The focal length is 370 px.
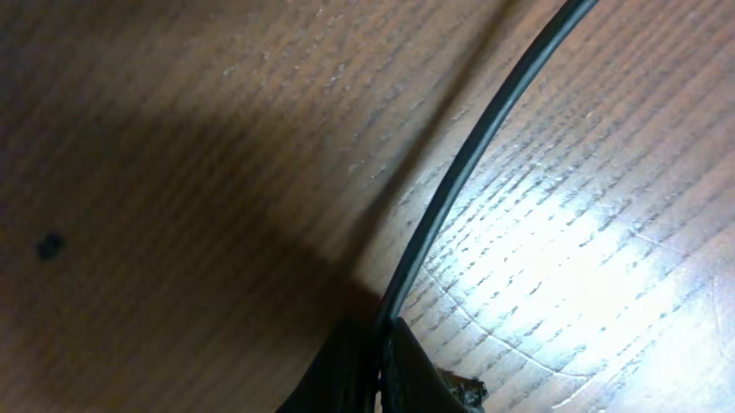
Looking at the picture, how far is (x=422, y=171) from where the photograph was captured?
0.088 metres

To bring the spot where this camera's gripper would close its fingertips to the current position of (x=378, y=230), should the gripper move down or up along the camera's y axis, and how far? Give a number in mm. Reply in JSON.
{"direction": "up", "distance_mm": 28}

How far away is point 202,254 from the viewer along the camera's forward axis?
0.088m

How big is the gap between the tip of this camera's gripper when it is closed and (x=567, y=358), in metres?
0.058

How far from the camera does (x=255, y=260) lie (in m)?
0.089

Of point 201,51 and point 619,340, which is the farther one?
point 619,340

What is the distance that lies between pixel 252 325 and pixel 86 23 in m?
0.075

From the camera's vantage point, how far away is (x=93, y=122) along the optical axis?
0.259ft

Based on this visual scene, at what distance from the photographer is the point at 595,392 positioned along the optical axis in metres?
0.107

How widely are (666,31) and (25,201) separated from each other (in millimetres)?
151

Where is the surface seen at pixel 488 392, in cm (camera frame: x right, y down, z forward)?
(3.3, 5.2, 10.4)

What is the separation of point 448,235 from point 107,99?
0.269ft

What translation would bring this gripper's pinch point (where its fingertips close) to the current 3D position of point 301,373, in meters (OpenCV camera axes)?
(-0.017, 0.010, 0.002)

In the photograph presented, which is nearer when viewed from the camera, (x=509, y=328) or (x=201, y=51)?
(x=201, y=51)

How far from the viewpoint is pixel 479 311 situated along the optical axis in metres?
0.098

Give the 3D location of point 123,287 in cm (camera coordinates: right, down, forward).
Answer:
(-5.9, 1.9, 8.8)

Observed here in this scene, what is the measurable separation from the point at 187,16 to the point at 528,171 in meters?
0.083

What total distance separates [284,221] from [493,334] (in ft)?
0.206

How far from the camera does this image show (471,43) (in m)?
0.083

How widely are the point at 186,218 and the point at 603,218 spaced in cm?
10.2

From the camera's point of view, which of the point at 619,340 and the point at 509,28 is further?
the point at 619,340

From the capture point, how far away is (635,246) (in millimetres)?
97

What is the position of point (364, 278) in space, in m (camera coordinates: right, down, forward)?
(-0.001, 0.018, 0.093)

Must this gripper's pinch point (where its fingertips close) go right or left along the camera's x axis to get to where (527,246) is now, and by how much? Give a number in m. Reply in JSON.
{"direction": "right", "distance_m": 0.041}

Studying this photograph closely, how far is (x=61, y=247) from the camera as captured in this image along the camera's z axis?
8.4 centimetres
